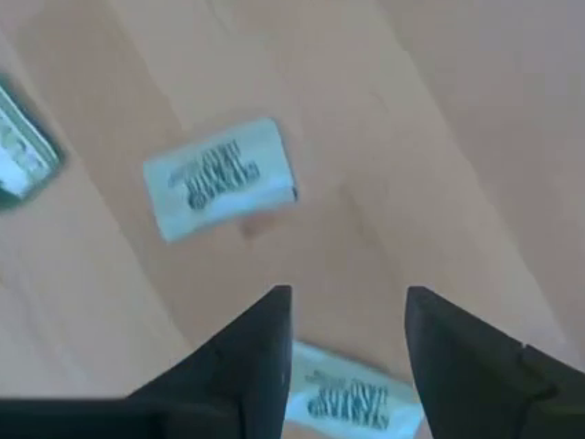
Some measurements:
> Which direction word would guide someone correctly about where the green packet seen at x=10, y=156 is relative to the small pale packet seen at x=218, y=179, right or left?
left
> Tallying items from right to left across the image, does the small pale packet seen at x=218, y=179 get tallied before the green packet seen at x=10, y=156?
yes
